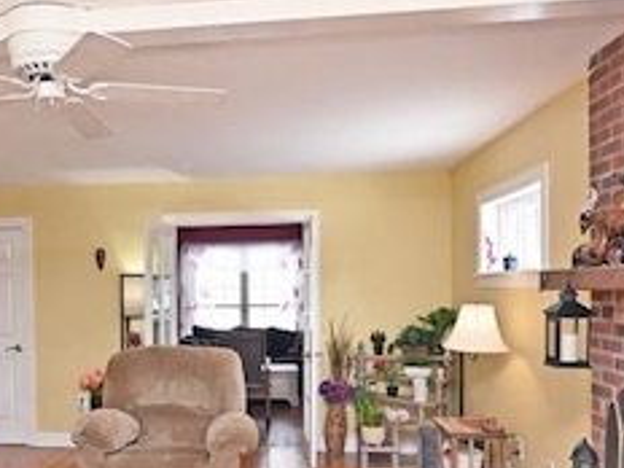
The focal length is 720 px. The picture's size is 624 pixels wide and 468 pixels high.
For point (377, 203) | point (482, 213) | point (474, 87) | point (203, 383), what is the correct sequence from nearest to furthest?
point (474, 87), point (203, 383), point (482, 213), point (377, 203)

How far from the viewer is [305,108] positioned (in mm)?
3935

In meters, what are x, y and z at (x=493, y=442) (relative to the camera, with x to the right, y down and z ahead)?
(1.05, 1.28, 4.57)

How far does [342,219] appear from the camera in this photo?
6.15 metres

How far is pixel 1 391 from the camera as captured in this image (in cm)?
596

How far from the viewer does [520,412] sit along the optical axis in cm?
434

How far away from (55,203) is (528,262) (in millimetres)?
3843

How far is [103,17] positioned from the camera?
2.39 metres

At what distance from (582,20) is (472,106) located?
120 centimetres

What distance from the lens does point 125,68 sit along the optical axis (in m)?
3.01

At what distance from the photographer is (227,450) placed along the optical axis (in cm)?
371

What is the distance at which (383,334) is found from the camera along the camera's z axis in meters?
6.01

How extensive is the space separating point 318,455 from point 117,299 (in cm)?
214

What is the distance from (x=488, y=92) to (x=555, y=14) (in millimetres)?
1231

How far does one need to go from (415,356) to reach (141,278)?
7.71 ft

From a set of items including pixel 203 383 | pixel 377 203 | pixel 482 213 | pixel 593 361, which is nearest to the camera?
pixel 593 361

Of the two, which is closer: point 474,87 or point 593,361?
point 593,361

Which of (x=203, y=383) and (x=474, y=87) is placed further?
(x=203, y=383)

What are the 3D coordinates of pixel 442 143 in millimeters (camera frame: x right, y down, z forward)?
(789, -564, 5049)

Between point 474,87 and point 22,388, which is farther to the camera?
point 22,388

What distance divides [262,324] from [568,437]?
568 centimetres

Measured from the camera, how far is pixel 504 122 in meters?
4.47

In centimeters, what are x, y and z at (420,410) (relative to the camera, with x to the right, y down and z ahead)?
(74, 129, 538)
